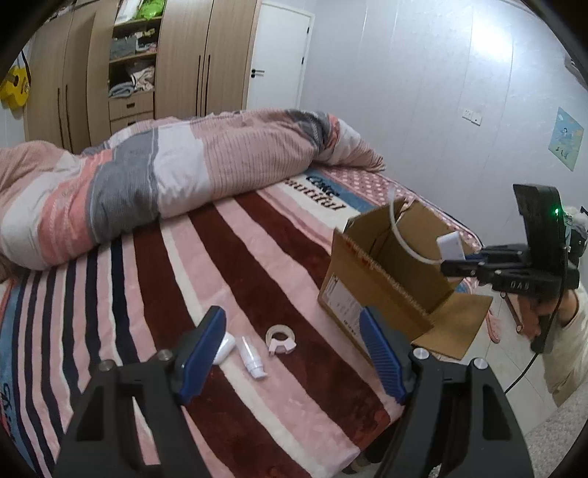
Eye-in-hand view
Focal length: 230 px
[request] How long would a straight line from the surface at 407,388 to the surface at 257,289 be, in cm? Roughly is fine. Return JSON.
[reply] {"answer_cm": 33}
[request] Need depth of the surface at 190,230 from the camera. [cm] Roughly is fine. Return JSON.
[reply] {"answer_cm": 48}
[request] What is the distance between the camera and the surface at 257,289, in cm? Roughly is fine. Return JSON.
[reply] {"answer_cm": 37}
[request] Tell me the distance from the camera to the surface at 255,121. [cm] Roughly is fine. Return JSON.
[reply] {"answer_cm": 72}
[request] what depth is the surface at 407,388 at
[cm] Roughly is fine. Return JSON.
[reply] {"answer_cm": 6}
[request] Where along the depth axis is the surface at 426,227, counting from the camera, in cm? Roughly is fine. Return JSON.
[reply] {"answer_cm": 32}
